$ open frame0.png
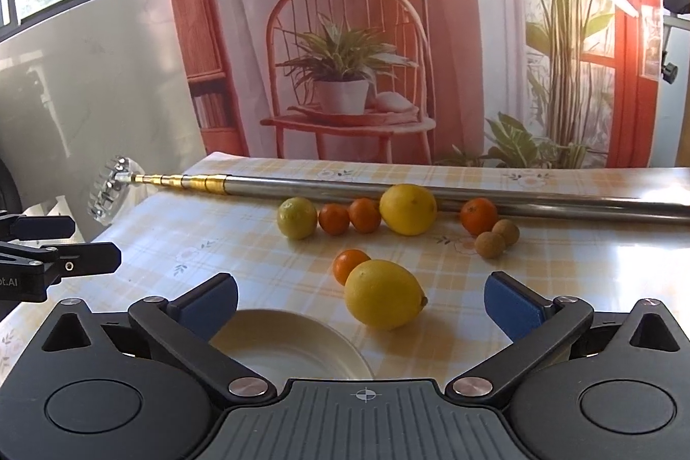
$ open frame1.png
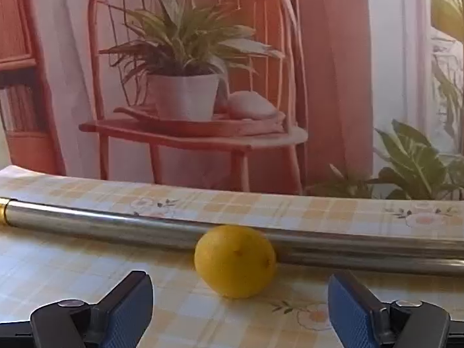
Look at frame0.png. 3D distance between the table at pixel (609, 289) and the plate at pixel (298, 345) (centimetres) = 27.4
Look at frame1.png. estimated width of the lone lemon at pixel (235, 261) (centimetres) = 5.5
